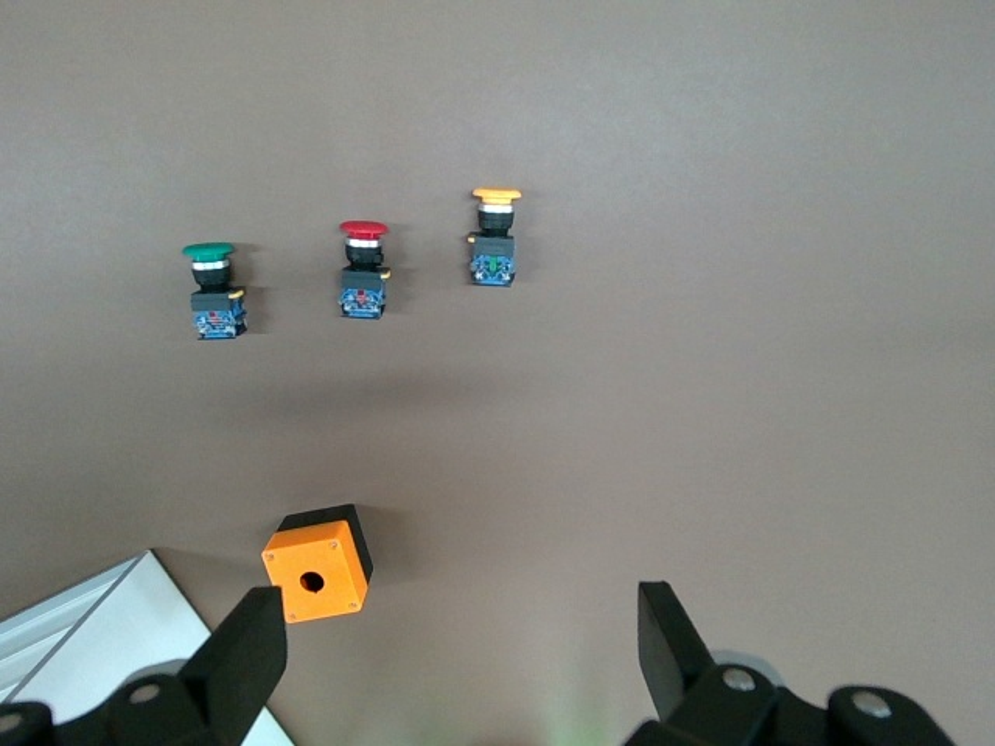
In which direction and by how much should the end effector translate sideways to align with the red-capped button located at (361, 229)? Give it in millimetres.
left 98 millimetres
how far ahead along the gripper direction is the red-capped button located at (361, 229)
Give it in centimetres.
33.7 centimetres
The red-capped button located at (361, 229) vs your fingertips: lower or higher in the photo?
higher
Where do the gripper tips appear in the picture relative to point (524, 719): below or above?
above
